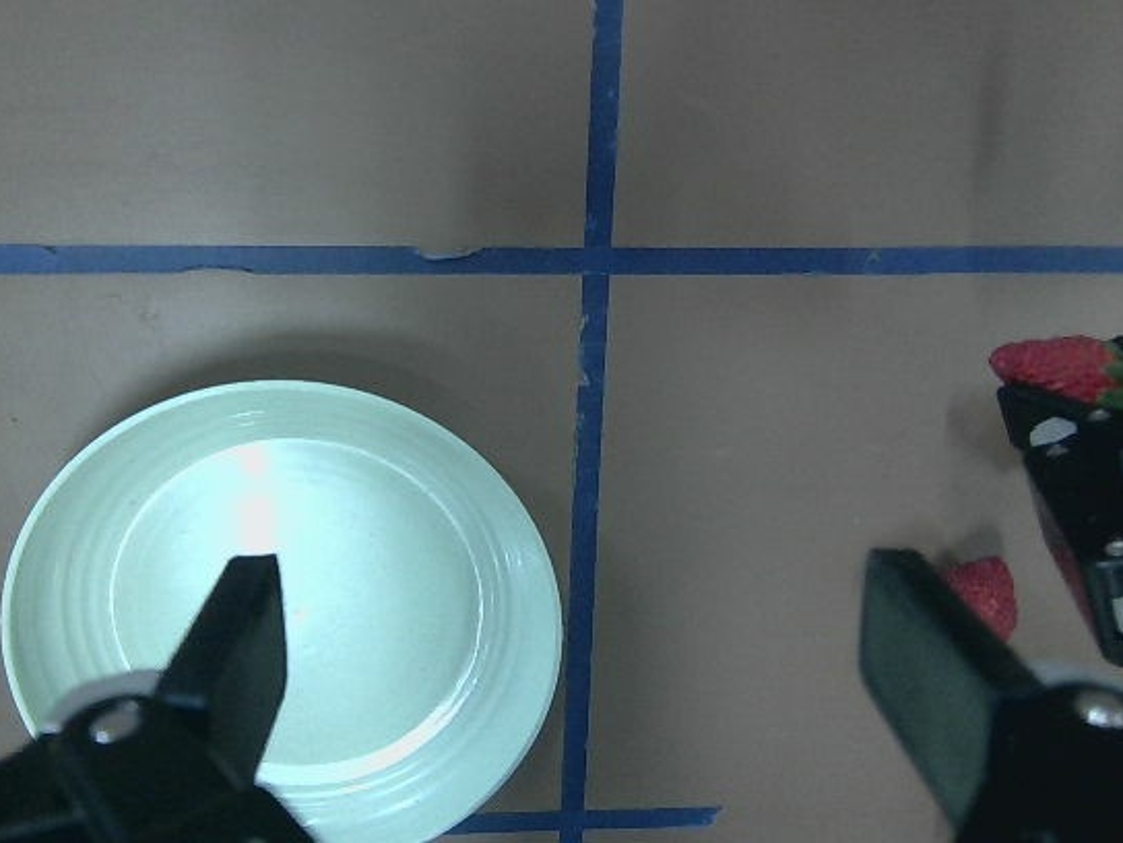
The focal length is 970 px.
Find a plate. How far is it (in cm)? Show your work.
Position in the image: (424, 625)
Endpoints: (40, 502), (552, 695)
Apparent size = sqrt((552 - 40)**2 + (695 - 502)**2) = 547 px
Physical size ~ 19.4 cm
Distance = focal length * physical size / apparent size = 970 * 19.4 / 547 = 34.4 cm
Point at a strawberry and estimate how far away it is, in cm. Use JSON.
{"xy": [1084, 368], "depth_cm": 27.3}
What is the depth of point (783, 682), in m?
0.391
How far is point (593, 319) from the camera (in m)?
0.346
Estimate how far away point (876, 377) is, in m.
0.359
